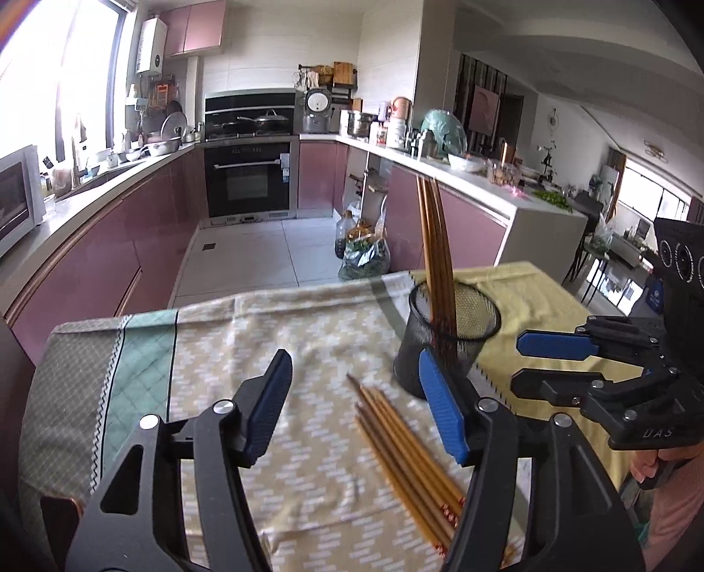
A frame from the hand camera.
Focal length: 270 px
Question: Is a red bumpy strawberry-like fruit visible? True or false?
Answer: false

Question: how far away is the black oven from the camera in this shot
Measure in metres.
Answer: 2.1 meters

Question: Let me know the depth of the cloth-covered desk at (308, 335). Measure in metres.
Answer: 0.3 meters

